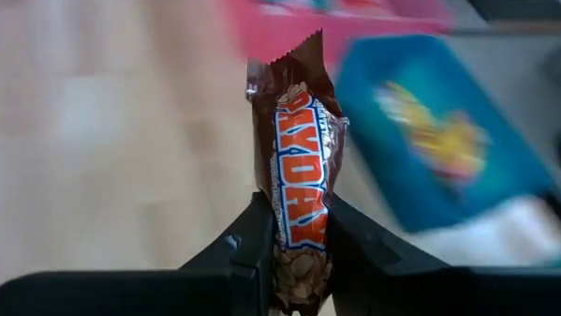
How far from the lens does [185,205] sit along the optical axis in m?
0.229

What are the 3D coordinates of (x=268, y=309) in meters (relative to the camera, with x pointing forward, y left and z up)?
(0.080, 0.003, -0.040)

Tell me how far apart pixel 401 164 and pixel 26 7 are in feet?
1.182

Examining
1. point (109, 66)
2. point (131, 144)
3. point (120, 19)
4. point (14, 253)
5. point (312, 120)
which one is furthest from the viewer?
point (120, 19)

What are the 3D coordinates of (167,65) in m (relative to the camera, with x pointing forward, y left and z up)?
(0.288, 0.108, 0.088)

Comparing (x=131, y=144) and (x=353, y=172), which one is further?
(x=353, y=172)

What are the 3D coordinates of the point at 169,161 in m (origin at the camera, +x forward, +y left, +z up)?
(0.242, 0.088, -0.003)

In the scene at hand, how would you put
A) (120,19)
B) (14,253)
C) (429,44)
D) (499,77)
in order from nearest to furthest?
(14,253) < (120,19) < (429,44) < (499,77)

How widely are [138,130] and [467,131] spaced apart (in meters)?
0.277

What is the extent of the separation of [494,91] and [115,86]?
2.358m

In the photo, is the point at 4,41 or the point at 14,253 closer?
the point at 14,253

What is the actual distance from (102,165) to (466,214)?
11.61 inches

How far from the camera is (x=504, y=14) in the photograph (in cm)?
262.5

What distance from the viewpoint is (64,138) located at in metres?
0.225

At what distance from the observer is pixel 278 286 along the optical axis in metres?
0.086

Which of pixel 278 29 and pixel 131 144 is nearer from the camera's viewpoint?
pixel 131 144

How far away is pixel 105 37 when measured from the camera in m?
0.282

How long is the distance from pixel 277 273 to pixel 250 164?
0.594 ft

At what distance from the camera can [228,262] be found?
0.060 m

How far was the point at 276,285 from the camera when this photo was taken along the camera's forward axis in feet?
0.282

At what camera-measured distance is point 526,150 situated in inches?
10.81

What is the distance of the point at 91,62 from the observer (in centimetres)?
26.4

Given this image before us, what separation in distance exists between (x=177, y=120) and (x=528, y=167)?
313 millimetres
